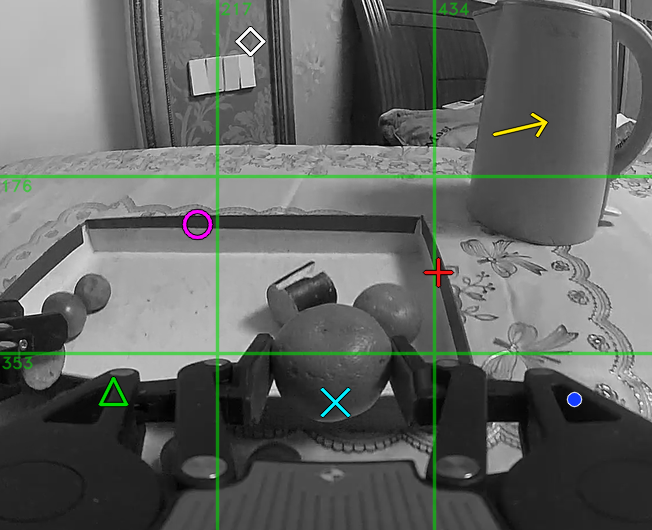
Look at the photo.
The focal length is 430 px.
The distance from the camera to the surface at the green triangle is 80 mm.
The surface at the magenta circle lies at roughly 364 mm from the camera.
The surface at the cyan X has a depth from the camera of 121 mm.
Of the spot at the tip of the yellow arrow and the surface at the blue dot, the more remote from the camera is the spot at the tip of the yellow arrow.
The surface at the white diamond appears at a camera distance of 982 mm.
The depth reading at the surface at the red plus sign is 296 mm.
